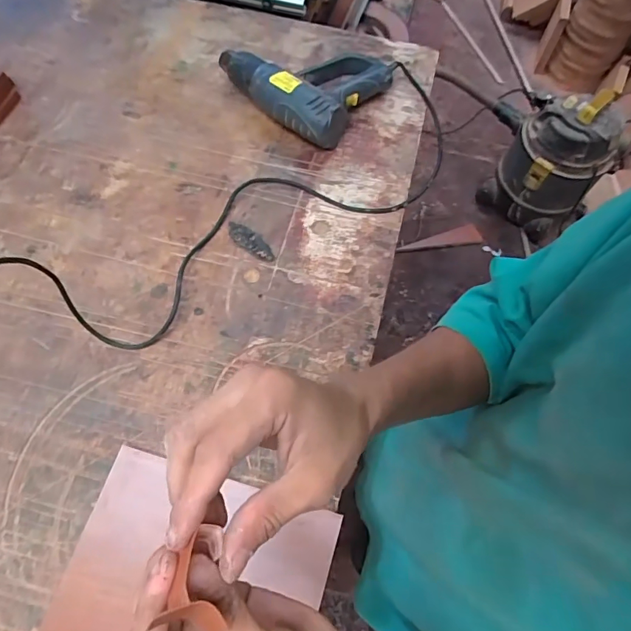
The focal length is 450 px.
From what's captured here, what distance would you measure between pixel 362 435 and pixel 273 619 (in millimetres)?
109

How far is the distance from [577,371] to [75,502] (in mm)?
576

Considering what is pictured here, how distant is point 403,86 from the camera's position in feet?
2.655

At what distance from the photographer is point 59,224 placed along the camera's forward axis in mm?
704

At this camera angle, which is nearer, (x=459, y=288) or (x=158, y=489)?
(x=158, y=489)

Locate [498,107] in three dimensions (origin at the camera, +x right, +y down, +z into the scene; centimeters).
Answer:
(59.1, -66.9, 144.5)

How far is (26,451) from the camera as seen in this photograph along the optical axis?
579mm

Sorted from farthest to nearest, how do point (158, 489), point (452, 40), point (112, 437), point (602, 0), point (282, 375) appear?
point (452, 40)
point (602, 0)
point (112, 437)
point (158, 489)
point (282, 375)

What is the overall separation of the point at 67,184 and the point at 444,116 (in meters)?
1.505

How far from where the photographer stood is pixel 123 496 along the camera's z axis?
1.757 feet

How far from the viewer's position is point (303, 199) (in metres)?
0.727

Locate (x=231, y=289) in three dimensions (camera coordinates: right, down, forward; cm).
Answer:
(-12.4, -3.9, 66.3)

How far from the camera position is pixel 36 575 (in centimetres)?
53.1

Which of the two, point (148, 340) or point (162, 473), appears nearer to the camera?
point (162, 473)

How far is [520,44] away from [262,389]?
2.198 m

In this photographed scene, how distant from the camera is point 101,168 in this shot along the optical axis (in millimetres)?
732

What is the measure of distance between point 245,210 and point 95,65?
442mm

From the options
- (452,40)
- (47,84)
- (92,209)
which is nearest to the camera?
(92,209)

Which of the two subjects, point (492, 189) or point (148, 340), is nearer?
point (148, 340)

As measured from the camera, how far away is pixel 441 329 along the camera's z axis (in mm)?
393

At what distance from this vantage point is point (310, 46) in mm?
842

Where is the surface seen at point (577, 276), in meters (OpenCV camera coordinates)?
(0.179, -0.026, 0.306)

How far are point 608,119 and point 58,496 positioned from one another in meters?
1.554
